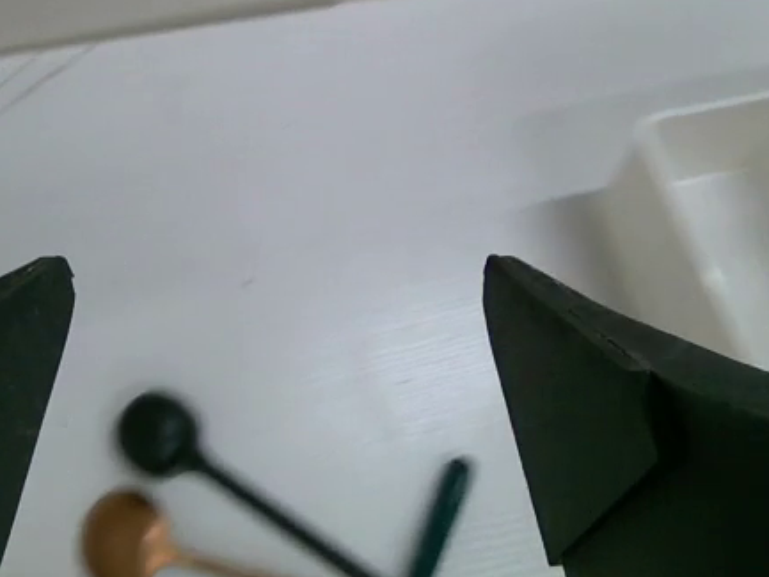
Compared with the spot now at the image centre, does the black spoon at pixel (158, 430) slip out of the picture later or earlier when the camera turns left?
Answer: Later
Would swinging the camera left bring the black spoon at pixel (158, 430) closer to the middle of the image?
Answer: Yes
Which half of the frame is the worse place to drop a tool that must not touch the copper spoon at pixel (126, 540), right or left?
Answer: Left
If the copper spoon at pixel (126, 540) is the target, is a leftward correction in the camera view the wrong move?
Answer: No
